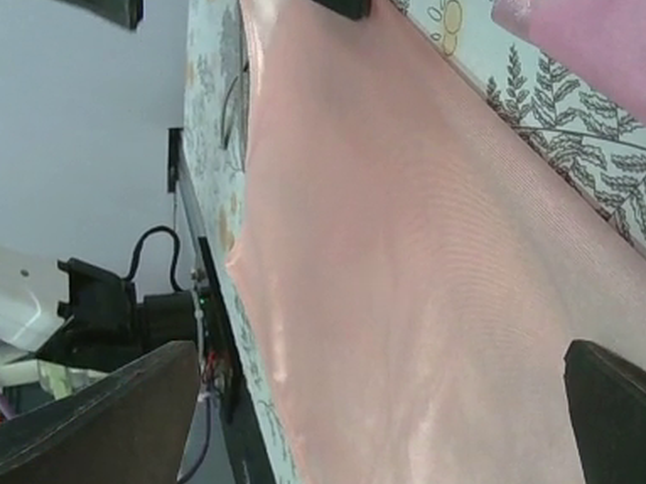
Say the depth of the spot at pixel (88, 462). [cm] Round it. 10 cm.
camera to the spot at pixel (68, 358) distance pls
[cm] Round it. 57 cm.
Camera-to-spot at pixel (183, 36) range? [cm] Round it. 78 cm.
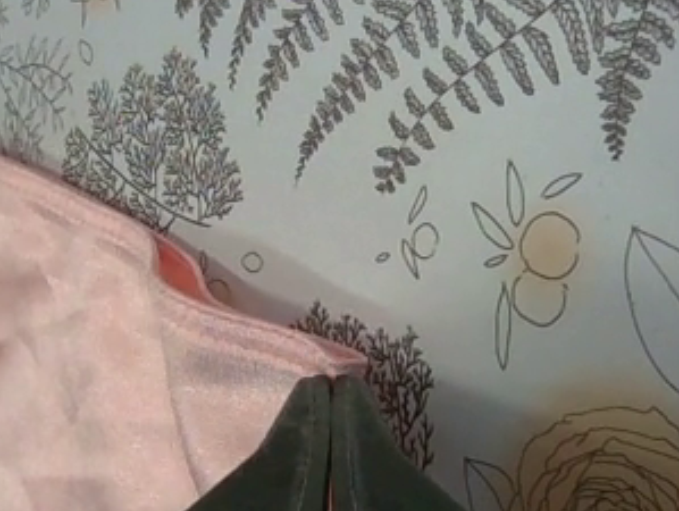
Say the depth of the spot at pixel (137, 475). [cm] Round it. 21 cm.
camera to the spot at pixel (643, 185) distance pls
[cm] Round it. 13 cm.
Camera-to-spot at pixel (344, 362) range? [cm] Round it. 16 cm.
